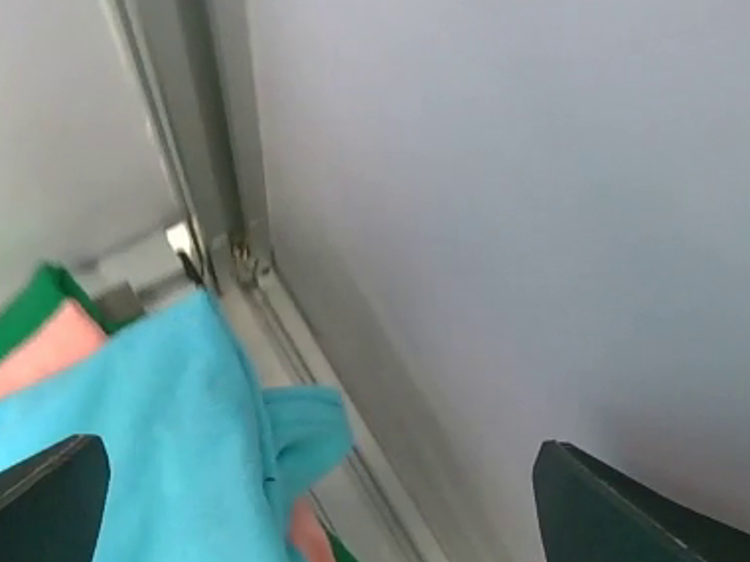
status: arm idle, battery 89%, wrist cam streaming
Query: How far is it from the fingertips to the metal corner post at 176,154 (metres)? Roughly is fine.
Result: The fingertips are 0.15 meters from the metal corner post at 176,154.
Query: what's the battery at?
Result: The battery is at 89%.
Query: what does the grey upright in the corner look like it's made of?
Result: Metal, probably aluminium
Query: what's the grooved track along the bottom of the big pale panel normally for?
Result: It normally guides a sliding panel, door or window.
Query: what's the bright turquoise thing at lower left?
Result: It's a piece of soft fabric, maybe a towel or a garment.
